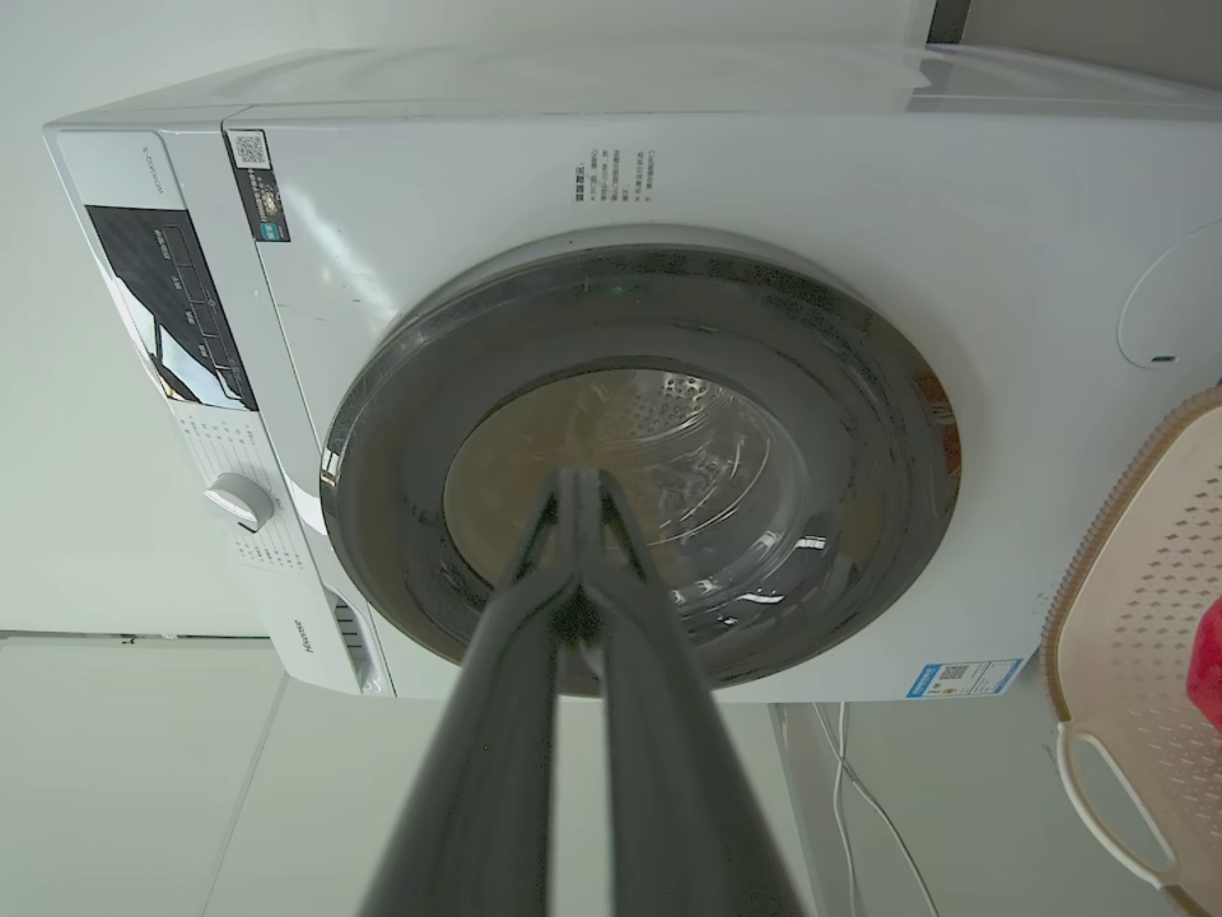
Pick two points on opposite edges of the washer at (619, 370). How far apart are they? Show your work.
True size ≈ 82.4 cm
Endpoints: (146, 367), (1218, 375)
Size in pixels = √((1218 − 146)² + (375 − 367)²) = 1072 px
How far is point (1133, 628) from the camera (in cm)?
47.3
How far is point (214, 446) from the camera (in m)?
0.531
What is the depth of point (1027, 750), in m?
0.720
